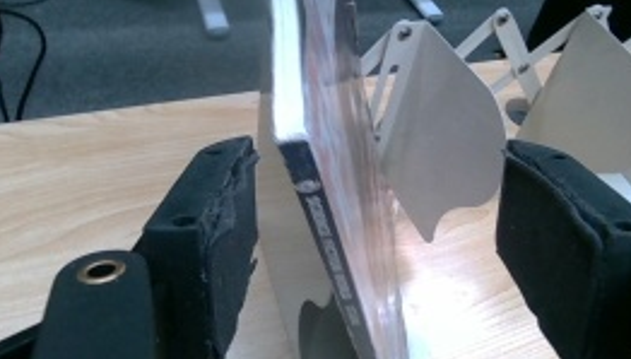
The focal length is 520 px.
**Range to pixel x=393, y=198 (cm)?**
It's roughly 41.2 cm from the lens.

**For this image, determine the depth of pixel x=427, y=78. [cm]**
I'd say 31.9 cm.

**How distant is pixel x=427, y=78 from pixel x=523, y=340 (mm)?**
approx 187 mm

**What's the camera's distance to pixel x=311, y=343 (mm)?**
About 327 mm.

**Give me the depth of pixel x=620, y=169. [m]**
It's about 0.345 m away.

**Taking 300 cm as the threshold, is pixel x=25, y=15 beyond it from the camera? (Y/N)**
N

